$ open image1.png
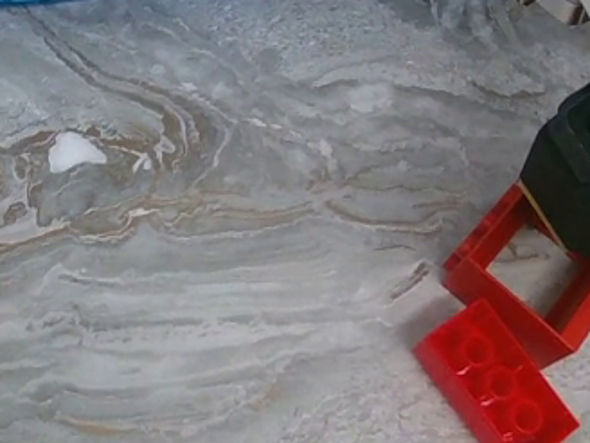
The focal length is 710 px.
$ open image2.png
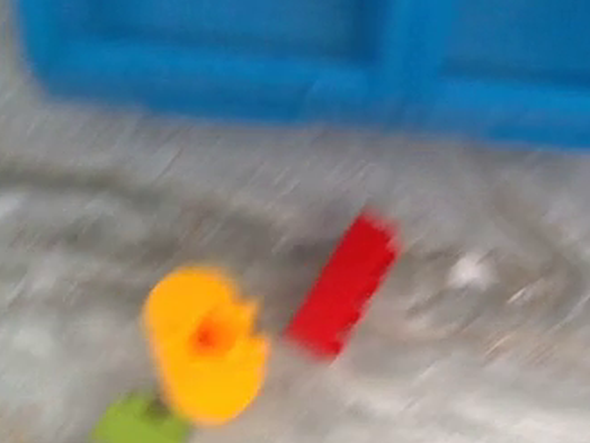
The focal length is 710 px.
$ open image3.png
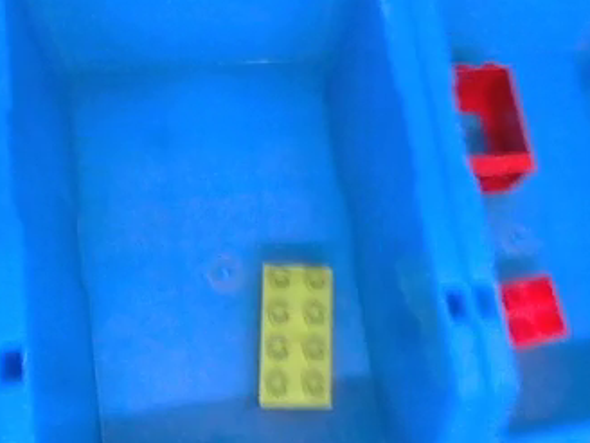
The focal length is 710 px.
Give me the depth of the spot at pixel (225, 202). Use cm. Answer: Close to 35 cm.
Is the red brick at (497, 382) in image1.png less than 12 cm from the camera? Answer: no
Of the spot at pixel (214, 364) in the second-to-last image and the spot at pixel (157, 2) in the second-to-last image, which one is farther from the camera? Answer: Probably the spot at pixel (157, 2) in the second-to-last image.
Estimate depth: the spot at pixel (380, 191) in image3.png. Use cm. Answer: That's 29 cm.
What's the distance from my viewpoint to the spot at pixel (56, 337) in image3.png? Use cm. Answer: 26 cm or so.
